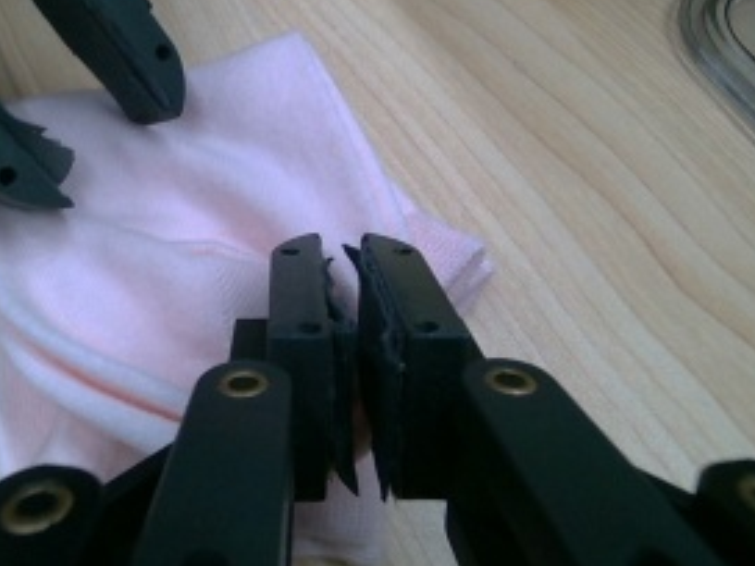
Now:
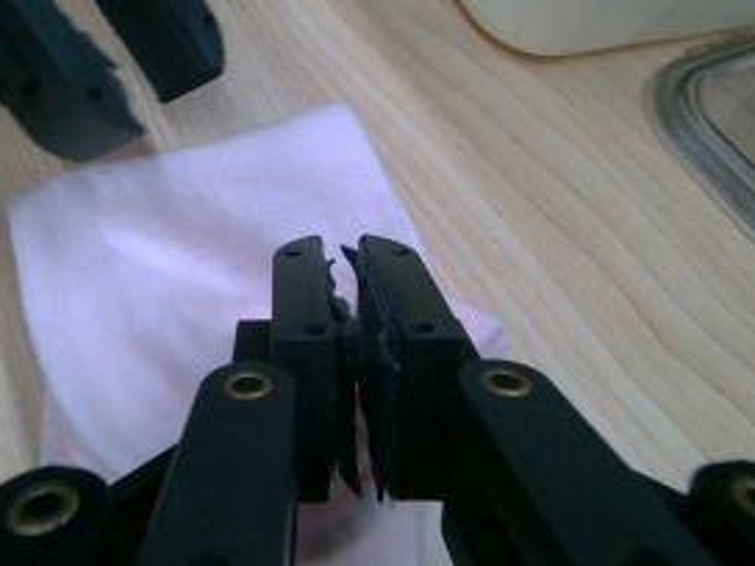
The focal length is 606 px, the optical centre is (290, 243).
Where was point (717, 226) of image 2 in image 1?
[745, 159]
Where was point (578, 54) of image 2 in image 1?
out of view
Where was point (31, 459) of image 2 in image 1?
out of view
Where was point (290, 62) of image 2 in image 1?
out of view
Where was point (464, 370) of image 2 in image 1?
on the gripper
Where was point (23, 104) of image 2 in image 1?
moved
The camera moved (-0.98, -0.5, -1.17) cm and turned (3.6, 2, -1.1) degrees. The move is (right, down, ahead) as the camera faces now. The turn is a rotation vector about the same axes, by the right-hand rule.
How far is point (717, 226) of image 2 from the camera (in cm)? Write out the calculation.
Same point in image 1: (745, 159)
Lens distortion: small
Corrected for the turn = (745, 159) rotated by (-3.6, -2, 1.1) degrees = (711, 207)
Shift in y = 207 - 226 = -19 px
Pixels from centre = 207 - 243 = -36 px
Depth = (focal length * move down - pixels from centre * move ahead) / shift = (606 * (-0.5) - (-36) * (-1.17)) / (-19) = (-303 - 42.12) / (-19) = -345.12 / (-19) = 18.2 cm
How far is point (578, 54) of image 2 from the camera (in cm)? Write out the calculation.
Same point in image 1: out of view, so can't triangulate
Depth by eye: about 21.1 cm
